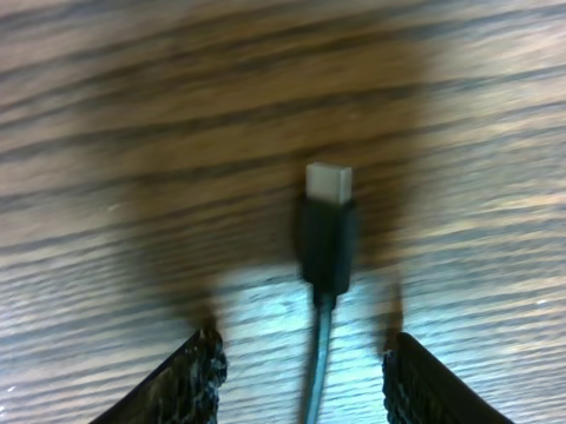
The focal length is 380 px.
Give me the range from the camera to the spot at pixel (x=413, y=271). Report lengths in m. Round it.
about 0.09 m
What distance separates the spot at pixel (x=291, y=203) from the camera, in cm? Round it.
about 8 cm
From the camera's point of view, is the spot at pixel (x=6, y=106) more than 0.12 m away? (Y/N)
N
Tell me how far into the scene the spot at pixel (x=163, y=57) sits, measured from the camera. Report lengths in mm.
about 72 mm
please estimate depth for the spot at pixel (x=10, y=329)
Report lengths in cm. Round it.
about 10 cm
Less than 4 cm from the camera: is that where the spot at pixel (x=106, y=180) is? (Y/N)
N
